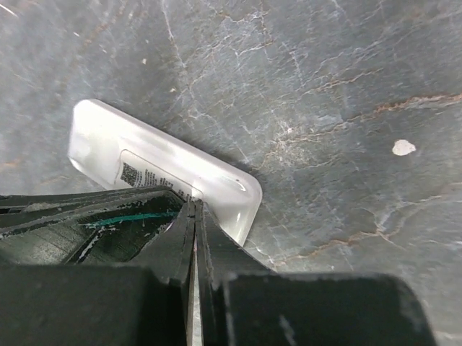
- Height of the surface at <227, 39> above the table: 0.0 cm
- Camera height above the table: 13.4 cm
